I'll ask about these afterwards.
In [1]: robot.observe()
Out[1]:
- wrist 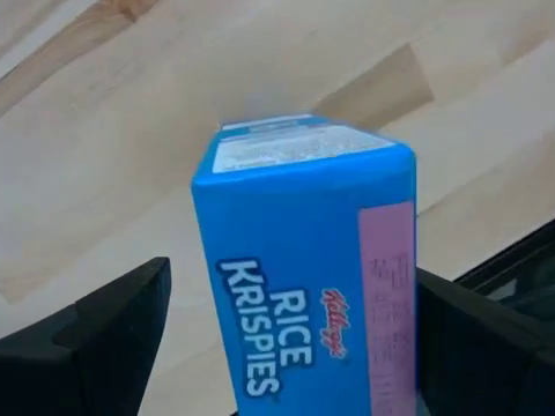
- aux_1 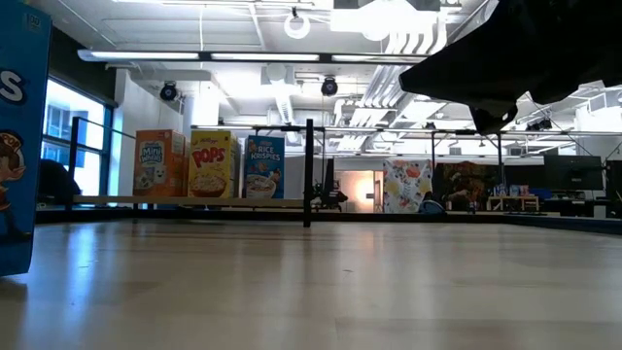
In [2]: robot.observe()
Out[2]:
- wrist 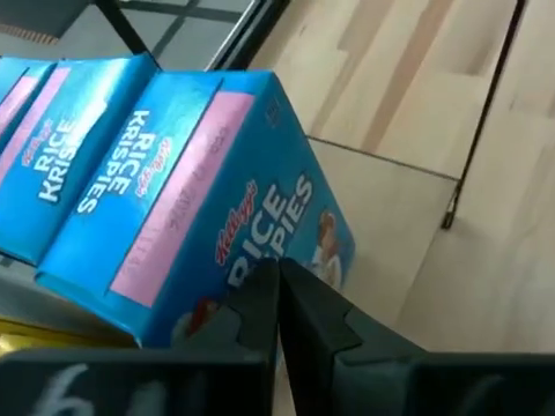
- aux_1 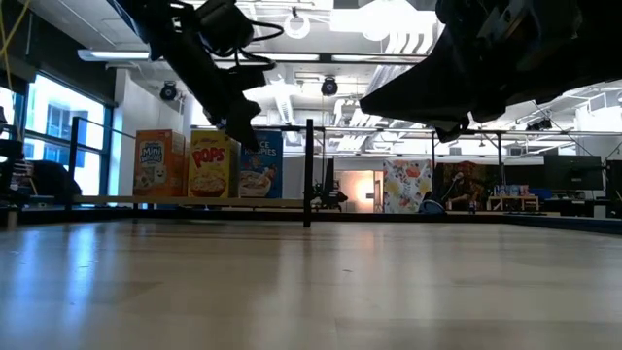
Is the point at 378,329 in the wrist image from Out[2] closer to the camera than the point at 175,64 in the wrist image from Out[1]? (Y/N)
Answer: Y.
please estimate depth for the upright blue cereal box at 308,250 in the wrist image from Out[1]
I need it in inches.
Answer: 3.0 in.
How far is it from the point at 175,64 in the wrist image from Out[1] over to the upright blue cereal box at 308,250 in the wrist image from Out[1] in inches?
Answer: 5.3 in.
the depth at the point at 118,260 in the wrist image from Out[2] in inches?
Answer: 3.2 in.
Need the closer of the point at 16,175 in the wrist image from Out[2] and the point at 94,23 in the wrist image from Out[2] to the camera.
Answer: The point at 16,175 in the wrist image from Out[2].
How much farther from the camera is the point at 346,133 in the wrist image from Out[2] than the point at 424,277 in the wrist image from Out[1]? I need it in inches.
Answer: 7.4 in.
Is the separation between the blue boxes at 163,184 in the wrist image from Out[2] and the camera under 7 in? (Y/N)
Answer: Y.
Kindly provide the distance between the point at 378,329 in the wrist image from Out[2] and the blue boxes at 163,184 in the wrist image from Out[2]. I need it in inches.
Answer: 2.2 in.
